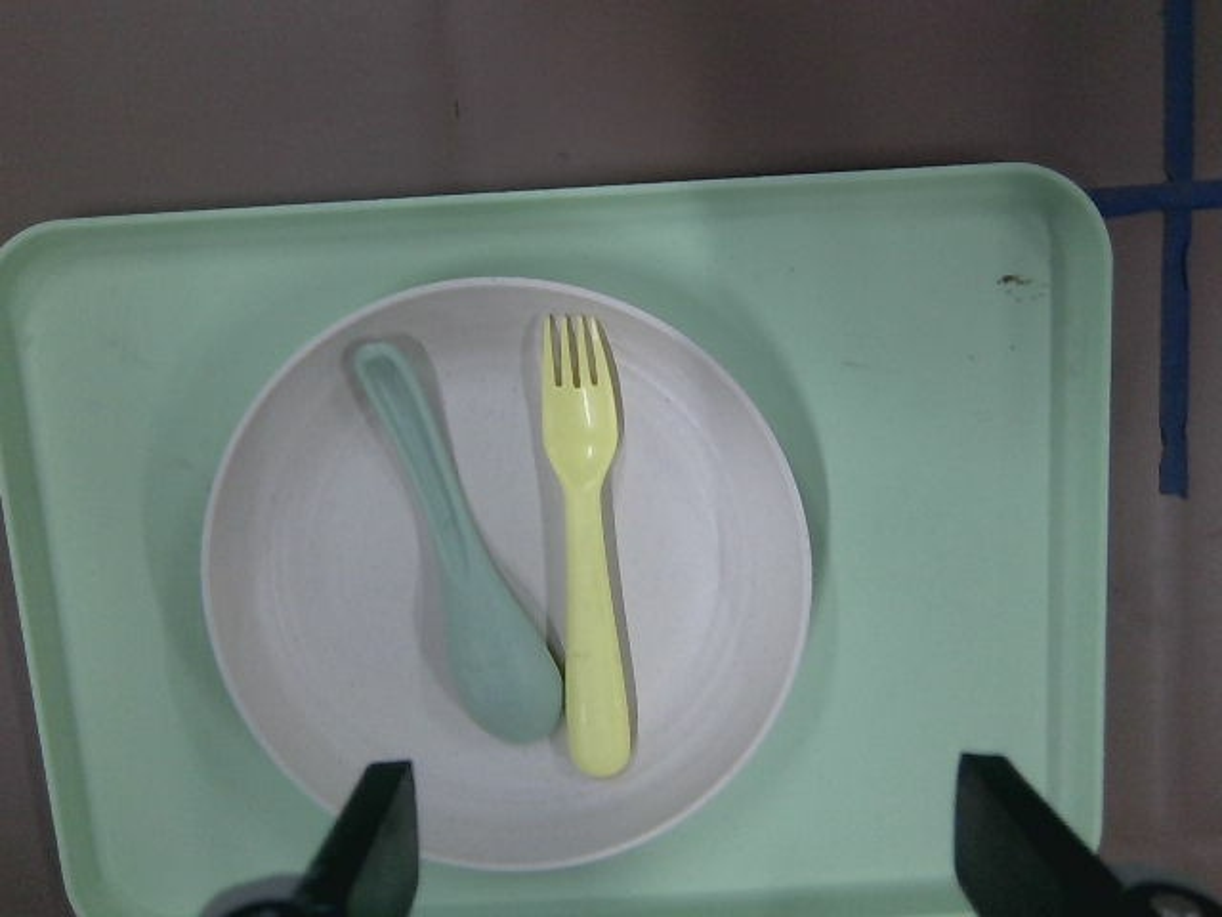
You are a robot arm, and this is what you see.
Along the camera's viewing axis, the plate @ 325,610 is 317 millimeters out.
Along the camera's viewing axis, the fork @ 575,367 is 298 millimeters out.
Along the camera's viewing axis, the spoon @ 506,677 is 316 millimeters out.
